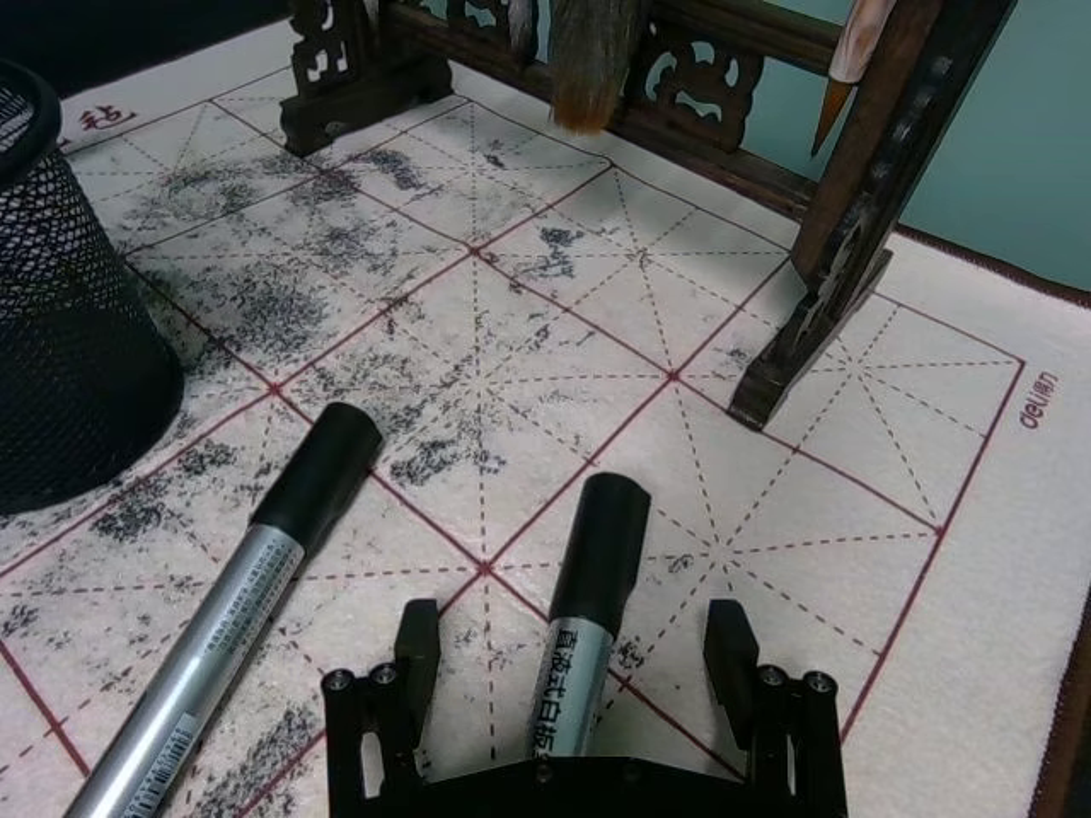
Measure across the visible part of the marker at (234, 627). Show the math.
True size ≈ 1.6 cm
Edges: (199, 605), (254, 639)
Size in the image = √((254 - 199)² + (639 - 605)²) = 65 px
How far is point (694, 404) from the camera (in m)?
0.233
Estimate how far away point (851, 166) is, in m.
0.191
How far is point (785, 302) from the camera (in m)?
0.271
